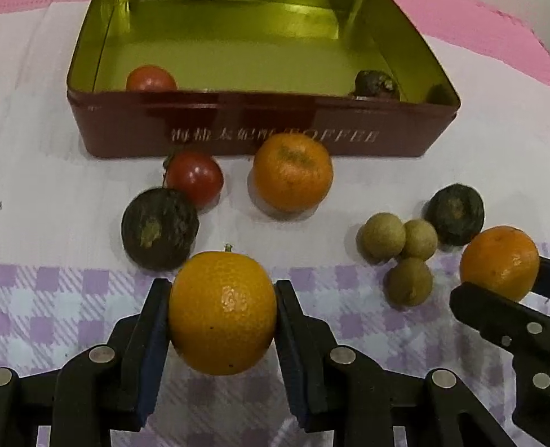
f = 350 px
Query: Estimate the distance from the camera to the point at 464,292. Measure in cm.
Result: 14.1 centimeters
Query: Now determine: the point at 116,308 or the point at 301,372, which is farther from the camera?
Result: The point at 116,308
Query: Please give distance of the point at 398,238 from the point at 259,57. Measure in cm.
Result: 16.2 centimeters
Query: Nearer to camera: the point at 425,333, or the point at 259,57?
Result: The point at 425,333
